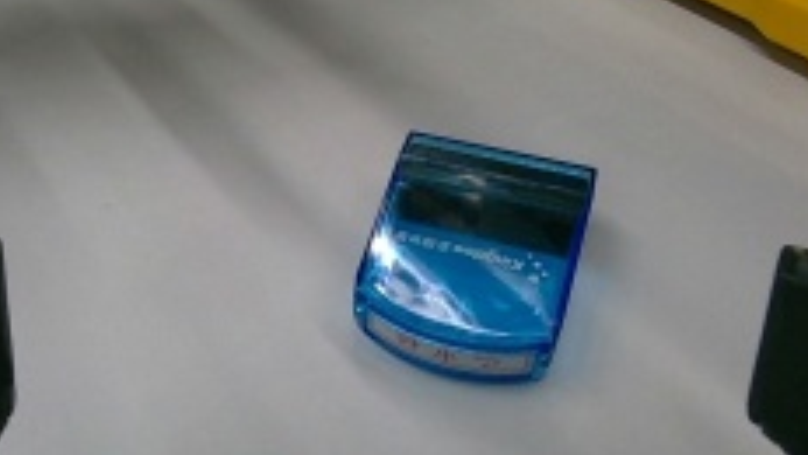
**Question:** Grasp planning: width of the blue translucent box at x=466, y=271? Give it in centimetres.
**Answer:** 4.6

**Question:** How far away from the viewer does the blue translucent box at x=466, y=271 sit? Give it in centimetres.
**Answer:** 17.5

